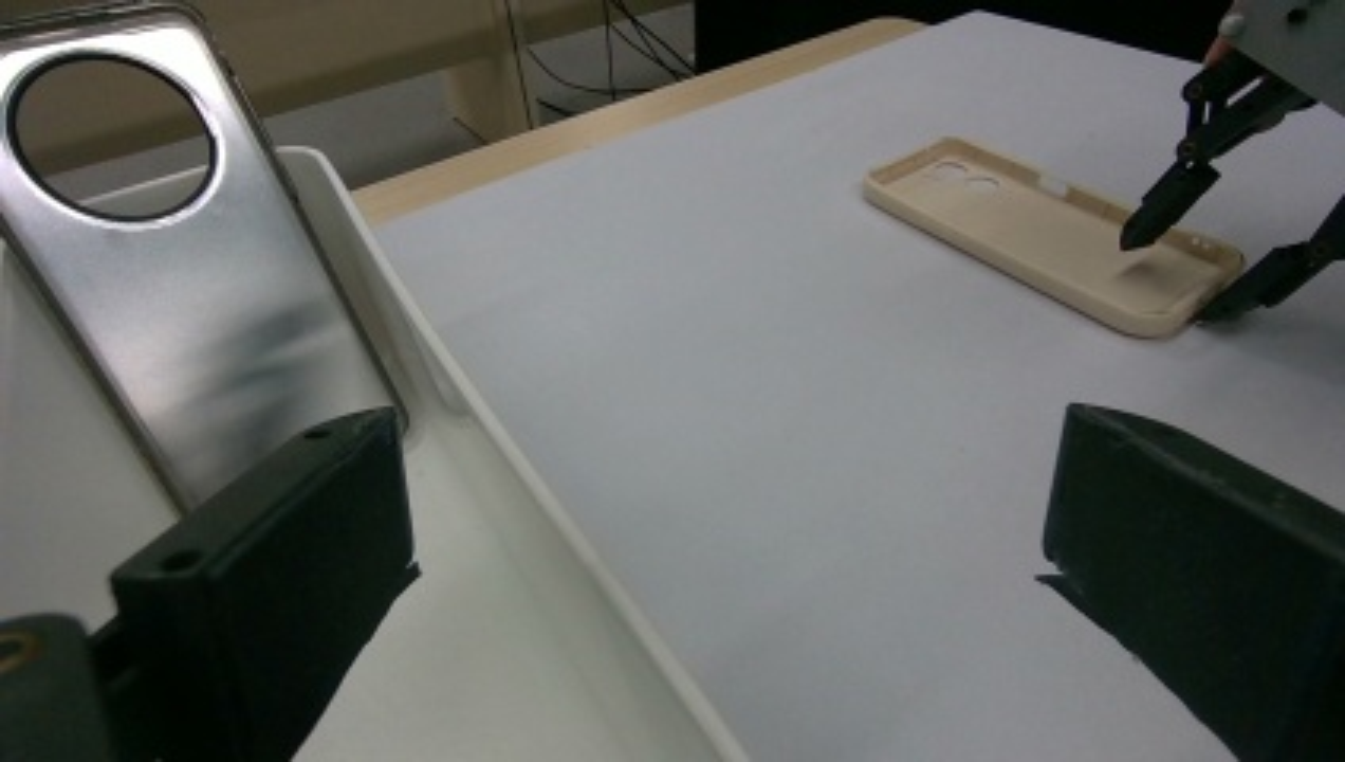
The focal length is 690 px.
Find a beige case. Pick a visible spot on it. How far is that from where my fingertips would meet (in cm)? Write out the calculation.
Where the fingertips would meet: pixel (730, 427), depth ≈ 11.4 cm
Beige case: pixel (1029, 223), depth ≈ 35.7 cm
Forward = object depth − fingertip depth = 35.7 − 11.4 = 24.3 cm
Right of the fingertips ≈ 17.7 cm
Down from the fingertips ≈ -9.0 cm
Distance = √(forward² + right² + down²) = √(24.3² + 17.7² + (-9.0)²) = 31.4 cm
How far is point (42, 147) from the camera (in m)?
1.272
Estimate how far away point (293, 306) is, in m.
0.245
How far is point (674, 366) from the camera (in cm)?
29.4
